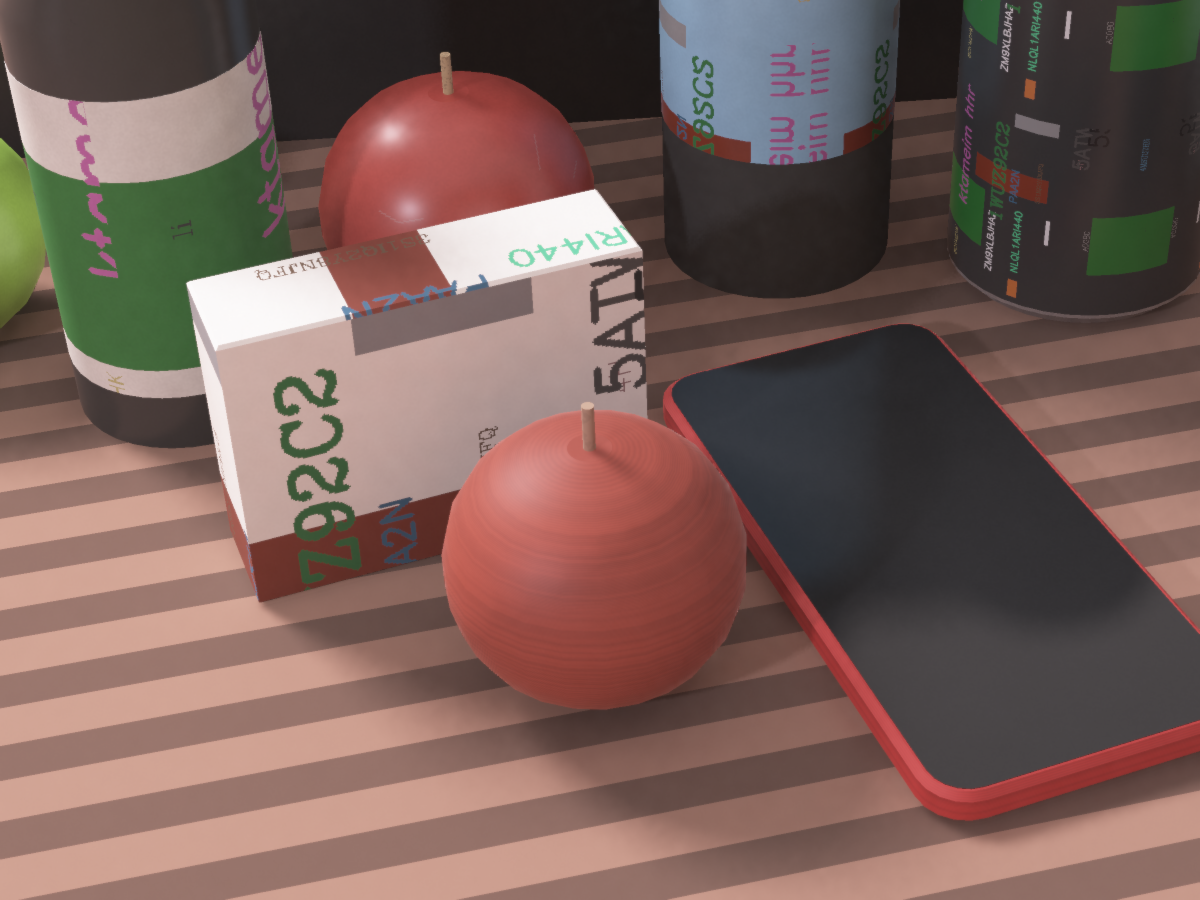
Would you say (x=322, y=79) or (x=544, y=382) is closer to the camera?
(x=544, y=382)

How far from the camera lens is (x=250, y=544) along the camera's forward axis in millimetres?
476

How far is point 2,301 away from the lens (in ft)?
1.81

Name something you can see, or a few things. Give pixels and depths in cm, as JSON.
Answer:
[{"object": "box", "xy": [406, 377], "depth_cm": 46.5}]

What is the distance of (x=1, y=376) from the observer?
559 mm

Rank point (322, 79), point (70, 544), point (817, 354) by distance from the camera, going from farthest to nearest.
point (322, 79)
point (817, 354)
point (70, 544)

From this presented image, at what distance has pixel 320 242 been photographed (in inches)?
23.81

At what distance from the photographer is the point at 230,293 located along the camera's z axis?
460mm

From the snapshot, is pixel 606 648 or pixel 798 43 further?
pixel 798 43

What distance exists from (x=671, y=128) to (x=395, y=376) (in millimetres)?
135

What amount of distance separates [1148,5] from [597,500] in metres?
0.18

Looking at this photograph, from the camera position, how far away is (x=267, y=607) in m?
0.48

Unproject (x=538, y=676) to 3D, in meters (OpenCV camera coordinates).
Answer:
(-0.012, 0.044, 0.432)

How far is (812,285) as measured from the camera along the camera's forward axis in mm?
573

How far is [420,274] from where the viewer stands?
0.46m

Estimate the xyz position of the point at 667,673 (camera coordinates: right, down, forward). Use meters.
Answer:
(0.013, 0.044, 0.434)

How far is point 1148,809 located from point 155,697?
203 mm

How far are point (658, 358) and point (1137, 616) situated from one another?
5.79 inches
